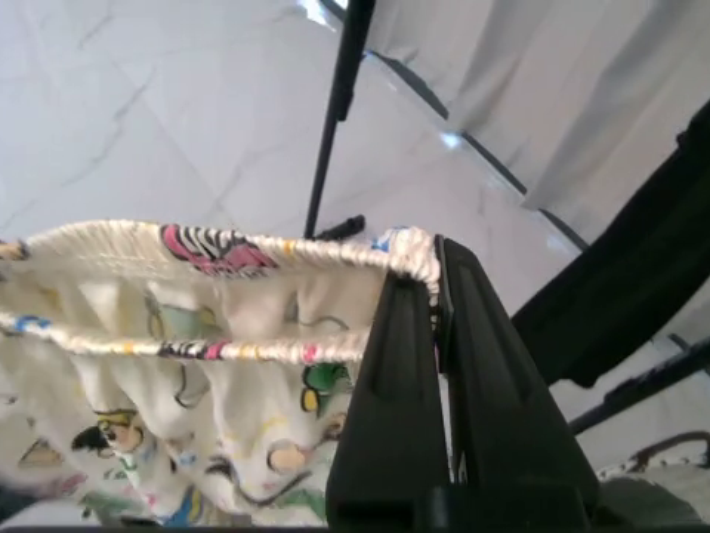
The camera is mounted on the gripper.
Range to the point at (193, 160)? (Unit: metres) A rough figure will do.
~1.4 meters
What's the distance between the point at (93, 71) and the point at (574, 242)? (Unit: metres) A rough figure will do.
~1.6 meters
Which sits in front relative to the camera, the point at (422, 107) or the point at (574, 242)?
the point at (574, 242)
